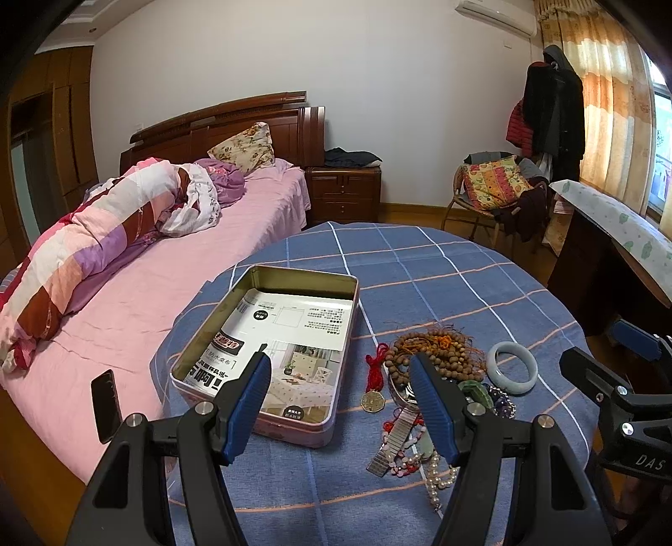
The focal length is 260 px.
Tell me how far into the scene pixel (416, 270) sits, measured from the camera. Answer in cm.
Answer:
40.7
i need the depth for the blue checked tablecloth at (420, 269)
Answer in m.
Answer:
0.411
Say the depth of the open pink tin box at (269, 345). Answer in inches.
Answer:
11.2
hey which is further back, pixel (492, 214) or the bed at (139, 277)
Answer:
pixel (492, 214)
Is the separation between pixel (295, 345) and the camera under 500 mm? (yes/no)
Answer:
yes
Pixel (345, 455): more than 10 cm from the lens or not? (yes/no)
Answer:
yes
